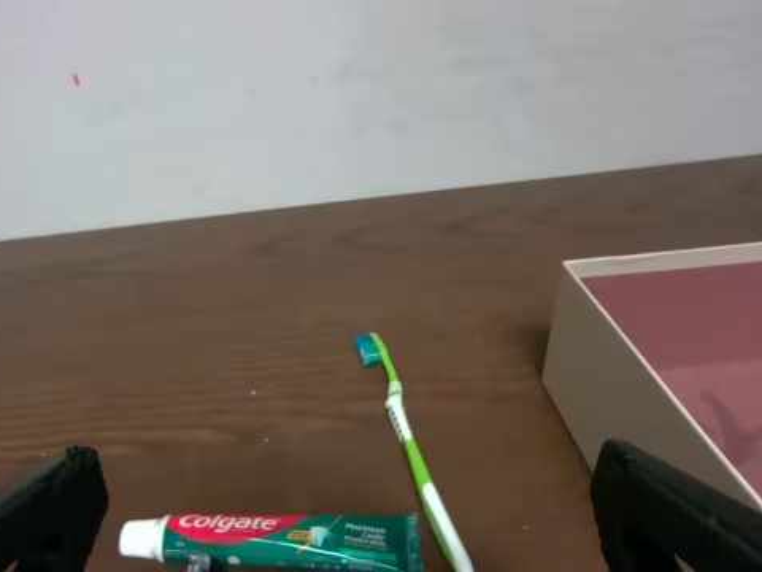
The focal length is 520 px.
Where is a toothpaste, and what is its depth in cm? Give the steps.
Pixel: (337, 541)
Endpoints: (119, 542), (418, 542)
Apparent span = 418 - 119 = 299 px
Real span: about 14.8 cm
Distance = focal length * real span / apparent span = 520 * 14.8 / 299 = 25.7 cm
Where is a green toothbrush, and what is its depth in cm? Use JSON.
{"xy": [372, 348], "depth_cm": 37.6}
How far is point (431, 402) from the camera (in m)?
0.34
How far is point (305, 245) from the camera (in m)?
0.54
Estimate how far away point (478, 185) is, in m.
0.63
